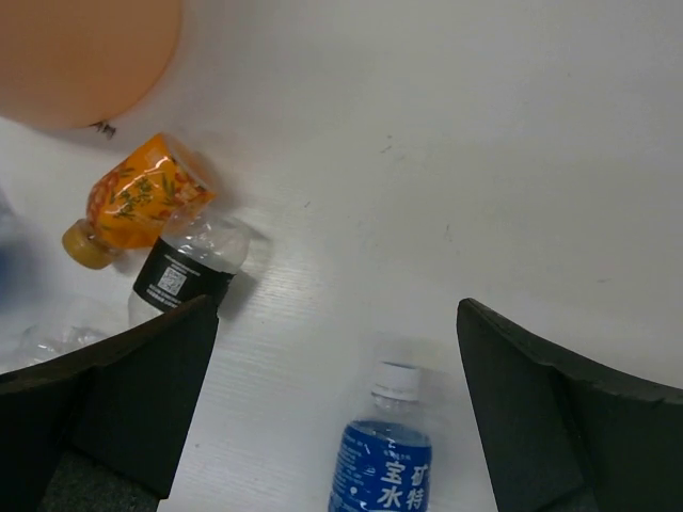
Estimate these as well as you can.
Input: what depth is the surface at <35, 64> at
A: 290 millimetres
B: 635 millimetres
C: 1389 millimetres
Output: A
Input: Looking at this photo, what's the depth of the surface at <535, 322>?
A: 471 millimetres
B: 319 millimetres
Output: B
Input: depth from camera for the surface at <59, 373>
A: 79 millimetres
B: 48 millimetres
Output: A
Input: How far is the surface at <96, 35> from where the picture was taken?
A: 525 millimetres
B: 302 millimetres
Output: B
Input: Report the depth value at the surface at <572, 212>.
A: 172 millimetres
B: 328 millimetres
Output: B
